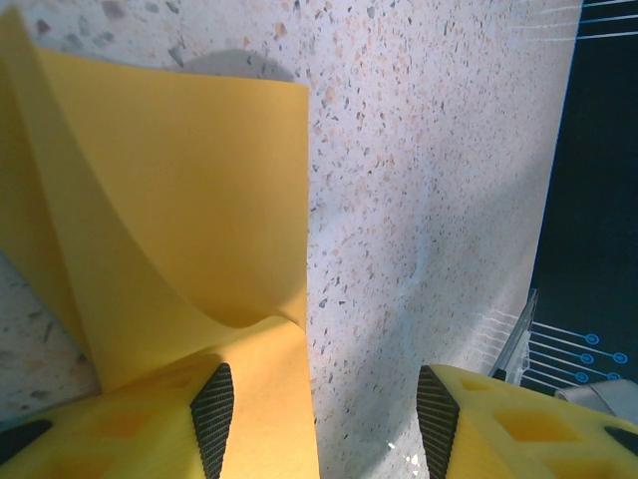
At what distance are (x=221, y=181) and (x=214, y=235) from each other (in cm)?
1.2

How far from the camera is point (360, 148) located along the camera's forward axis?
132mm

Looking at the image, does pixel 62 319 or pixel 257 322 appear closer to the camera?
pixel 62 319

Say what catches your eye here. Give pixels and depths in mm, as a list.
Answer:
- curled paper (178, 190): 79 mm

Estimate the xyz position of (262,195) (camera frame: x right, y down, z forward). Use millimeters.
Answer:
(-14, -11, 98)

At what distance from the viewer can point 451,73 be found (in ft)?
0.59

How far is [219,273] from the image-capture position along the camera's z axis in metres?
0.09

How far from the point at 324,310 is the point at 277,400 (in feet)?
0.11

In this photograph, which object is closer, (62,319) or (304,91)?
(62,319)

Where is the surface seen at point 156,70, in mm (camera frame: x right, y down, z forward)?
(-30, -31, 72)

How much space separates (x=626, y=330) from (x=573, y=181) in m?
0.23

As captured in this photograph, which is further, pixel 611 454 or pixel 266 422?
pixel 266 422

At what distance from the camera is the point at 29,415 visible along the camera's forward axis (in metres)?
0.07

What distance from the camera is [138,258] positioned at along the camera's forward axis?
0.07m

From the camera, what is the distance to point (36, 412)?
6.7 cm

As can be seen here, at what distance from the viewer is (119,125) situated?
0.07 metres

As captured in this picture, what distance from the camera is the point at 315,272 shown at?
0.413 feet

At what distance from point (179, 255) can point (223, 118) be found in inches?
1.22
